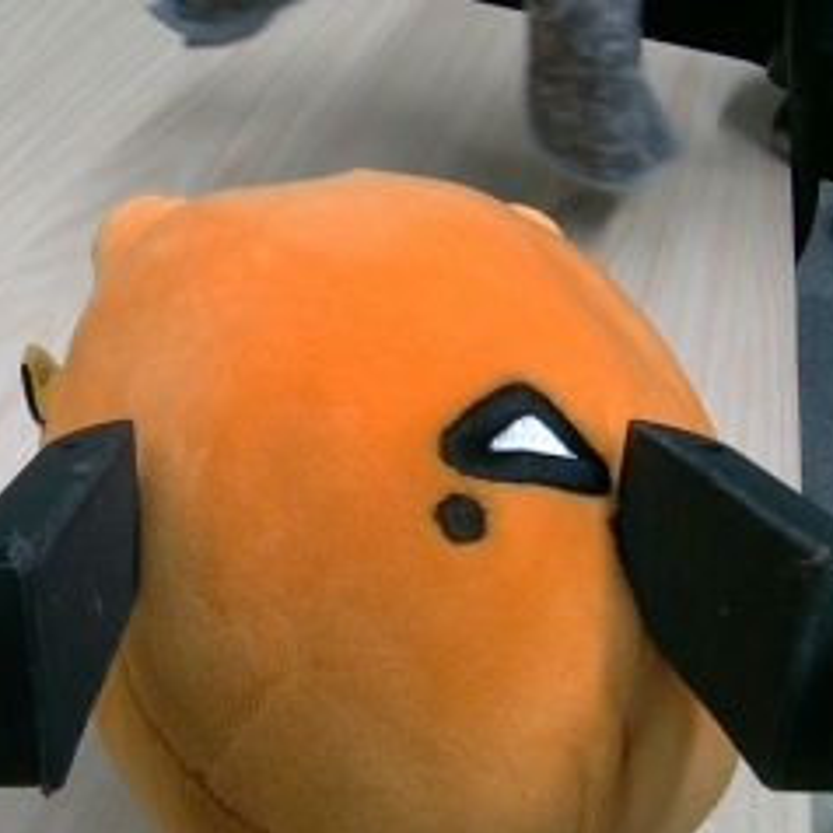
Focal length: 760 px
If you stuck a marker halfway between the plush toy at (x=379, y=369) and the stitched black-and-white eye, which side of the marker would the plush toy be on, left or right?
(A) left
(B) right
Answer:
A
Suppose the plush toy is pushed on its right side, camera view. Does it slide toward the stitched black-and-white eye?
(A) no
(B) yes
Answer:
A
